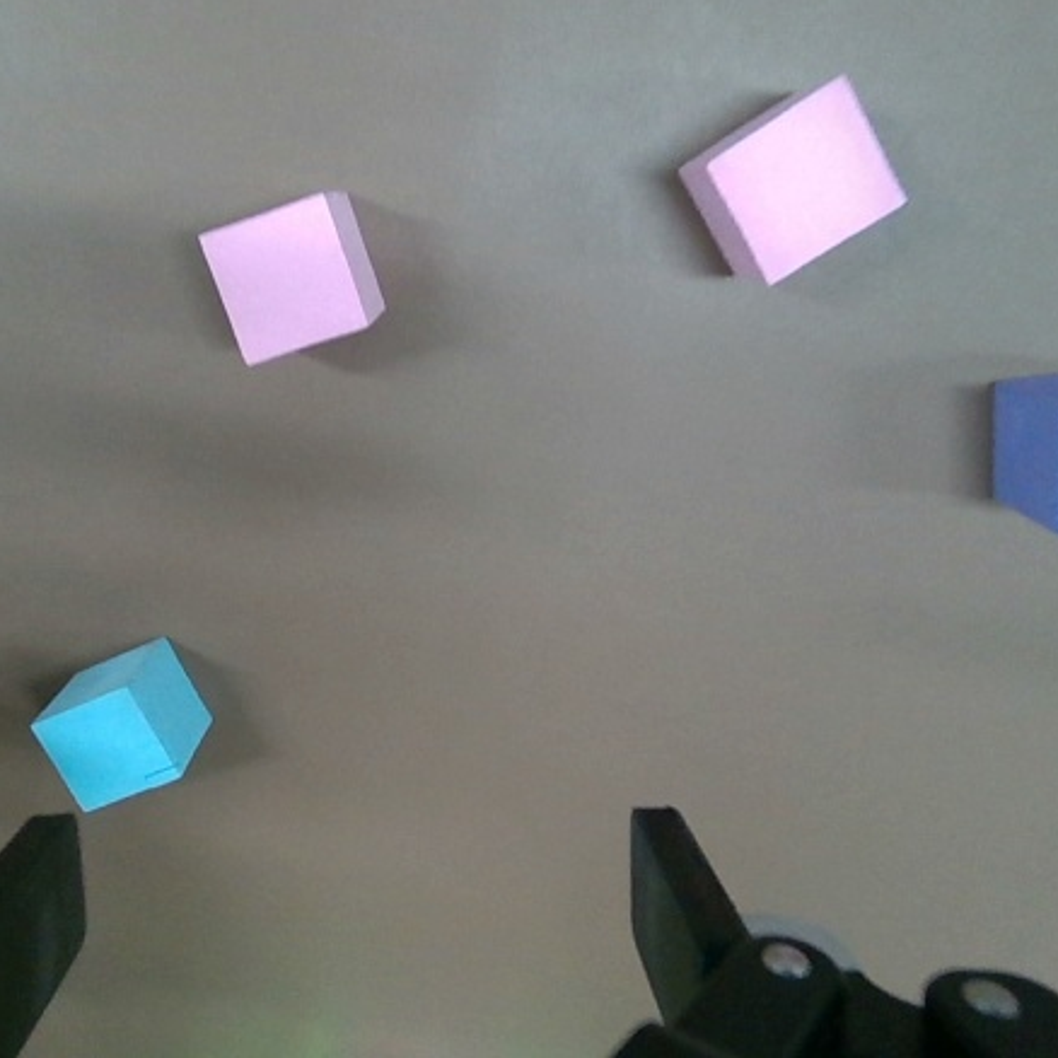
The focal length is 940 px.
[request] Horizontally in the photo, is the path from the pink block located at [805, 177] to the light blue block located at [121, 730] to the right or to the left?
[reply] left
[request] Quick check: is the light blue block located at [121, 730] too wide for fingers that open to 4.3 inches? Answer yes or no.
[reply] no
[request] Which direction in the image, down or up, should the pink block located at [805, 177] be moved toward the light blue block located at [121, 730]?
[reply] down
